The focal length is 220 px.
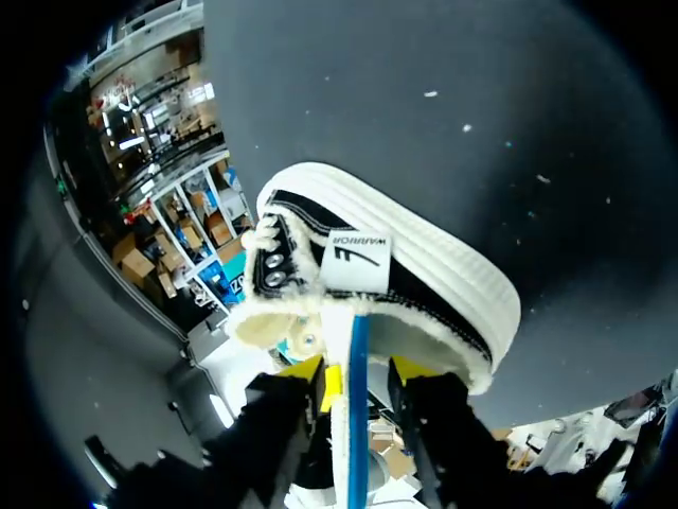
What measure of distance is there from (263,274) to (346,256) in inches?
1.94

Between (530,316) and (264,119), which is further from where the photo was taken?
(264,119)

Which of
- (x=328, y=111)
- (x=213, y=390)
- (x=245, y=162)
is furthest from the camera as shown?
(x=213, y=390)

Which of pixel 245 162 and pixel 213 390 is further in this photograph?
pixel 213 390

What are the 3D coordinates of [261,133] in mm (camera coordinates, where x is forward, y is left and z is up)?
(220, 114, 170)

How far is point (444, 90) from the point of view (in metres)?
0.066

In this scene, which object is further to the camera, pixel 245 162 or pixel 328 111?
pixel 245 162

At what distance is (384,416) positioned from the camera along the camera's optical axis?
3.956 ft

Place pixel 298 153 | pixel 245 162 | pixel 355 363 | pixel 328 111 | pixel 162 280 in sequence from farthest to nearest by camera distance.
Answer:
pixel 162 280, pixel 245 162, pixel 298 153, pixel 328 111, pixel 355 363

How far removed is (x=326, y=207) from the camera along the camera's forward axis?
14.1 cm

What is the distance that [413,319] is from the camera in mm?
92

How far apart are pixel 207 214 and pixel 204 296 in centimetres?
142.4

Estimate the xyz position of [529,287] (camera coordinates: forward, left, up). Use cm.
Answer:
(9.0, -9.3, -0.9)

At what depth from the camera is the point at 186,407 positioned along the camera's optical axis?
244.5cm

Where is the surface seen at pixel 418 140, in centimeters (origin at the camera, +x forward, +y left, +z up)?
(9.5, -3.3, 6.6)

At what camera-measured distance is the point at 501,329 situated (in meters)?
0.086

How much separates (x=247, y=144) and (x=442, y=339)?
357 millimetres

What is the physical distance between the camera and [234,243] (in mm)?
2472

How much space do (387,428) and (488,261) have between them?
1.580 meters

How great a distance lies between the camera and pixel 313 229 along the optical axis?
14.0cm

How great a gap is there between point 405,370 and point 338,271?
5.7 centimetres

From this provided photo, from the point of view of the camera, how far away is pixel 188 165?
183.9 centimetres

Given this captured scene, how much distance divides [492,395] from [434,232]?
18.1 centimetres
